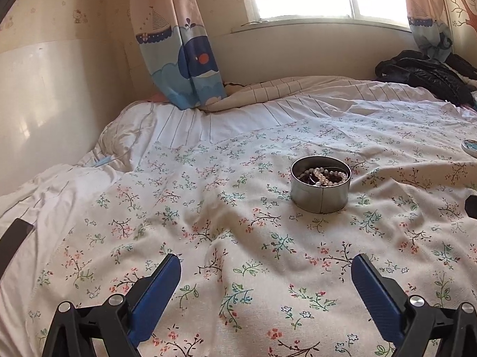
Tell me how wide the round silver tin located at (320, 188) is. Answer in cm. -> 9.1 cm
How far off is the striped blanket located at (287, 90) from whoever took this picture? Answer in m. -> 0.896 m
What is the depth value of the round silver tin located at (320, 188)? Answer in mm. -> 294 mm
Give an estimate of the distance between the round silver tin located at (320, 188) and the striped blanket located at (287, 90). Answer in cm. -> 77.3 cm
